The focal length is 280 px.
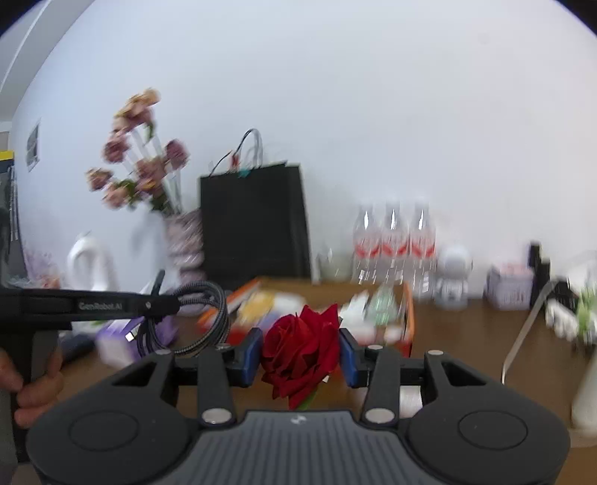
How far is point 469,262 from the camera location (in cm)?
51.9

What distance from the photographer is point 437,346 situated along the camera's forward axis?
41.3 centimetres

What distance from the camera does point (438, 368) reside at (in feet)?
0.251

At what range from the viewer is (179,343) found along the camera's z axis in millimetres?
492

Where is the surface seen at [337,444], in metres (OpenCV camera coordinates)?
(0.007, 0.035, 0.047)

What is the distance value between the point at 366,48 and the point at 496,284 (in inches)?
24.95

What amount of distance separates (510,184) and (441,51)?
0.358 metres

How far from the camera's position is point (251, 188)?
597 mm

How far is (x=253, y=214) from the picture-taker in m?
0.606

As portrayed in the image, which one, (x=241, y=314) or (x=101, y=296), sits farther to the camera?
(x=241, y=314)

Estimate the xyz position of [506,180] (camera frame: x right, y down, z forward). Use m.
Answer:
(0.476, -0.203, 0.489)

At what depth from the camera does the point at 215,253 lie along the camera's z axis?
2.163 feet

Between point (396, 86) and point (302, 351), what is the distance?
641 mm

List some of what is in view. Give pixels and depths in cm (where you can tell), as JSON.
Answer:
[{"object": "container", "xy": [408, 317], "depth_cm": 38.7}, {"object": "cable", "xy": [222, 320]}]

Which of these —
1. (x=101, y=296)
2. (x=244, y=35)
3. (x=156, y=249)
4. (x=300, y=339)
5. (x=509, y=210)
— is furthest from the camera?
(x=156, y=249)

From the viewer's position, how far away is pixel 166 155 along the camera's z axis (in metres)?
0.564

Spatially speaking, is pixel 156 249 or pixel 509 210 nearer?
pixel 509 210

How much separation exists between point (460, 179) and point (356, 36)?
1.433 ft
